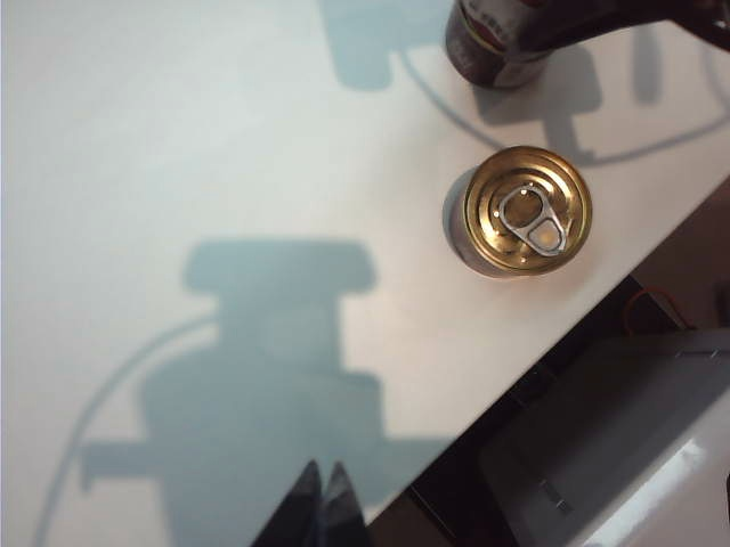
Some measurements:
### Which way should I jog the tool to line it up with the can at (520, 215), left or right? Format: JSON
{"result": "right"}

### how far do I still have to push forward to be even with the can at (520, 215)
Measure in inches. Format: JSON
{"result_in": 5.5}

